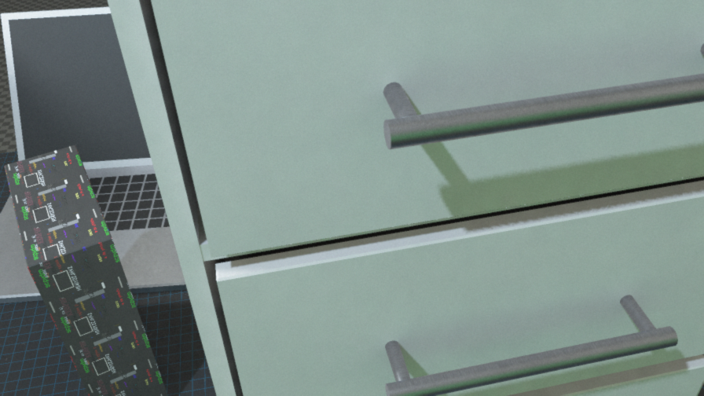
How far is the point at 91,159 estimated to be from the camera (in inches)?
35.68

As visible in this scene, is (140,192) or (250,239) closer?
(250,239)

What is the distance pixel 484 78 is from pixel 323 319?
5.84 inches

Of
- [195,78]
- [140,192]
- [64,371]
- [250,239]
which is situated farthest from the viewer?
[140,192]

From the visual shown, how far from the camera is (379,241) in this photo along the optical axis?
32.6cm

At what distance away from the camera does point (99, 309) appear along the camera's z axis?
523 millimetres

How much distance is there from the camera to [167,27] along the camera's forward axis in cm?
23.1

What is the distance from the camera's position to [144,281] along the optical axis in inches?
29.03

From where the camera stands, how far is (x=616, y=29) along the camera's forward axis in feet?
0.888

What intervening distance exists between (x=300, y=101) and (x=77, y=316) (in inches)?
13.60

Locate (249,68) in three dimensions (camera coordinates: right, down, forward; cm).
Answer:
(-3.8, -4.8, 24.7)

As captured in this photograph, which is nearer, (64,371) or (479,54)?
(479,54)

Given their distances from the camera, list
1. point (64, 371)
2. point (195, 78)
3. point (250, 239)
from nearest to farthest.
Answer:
1. point (195, 78)
2. point (250, 239)
3. point (64, 371)

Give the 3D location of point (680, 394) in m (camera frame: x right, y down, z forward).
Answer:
(0.233, 0.139, 0.470)

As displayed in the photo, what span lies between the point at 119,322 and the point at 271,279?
277 mm

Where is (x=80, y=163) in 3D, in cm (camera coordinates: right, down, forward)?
(-23.2, -3.0, 56.9)

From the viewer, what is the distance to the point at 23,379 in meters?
0.655

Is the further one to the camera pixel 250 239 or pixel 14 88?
pixel 14 88

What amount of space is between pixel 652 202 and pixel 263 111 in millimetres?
209

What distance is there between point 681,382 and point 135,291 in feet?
1.784

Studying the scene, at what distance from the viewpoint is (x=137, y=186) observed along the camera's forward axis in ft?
2.860

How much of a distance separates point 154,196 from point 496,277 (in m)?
0.605

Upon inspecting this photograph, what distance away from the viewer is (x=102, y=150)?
0.906 meters
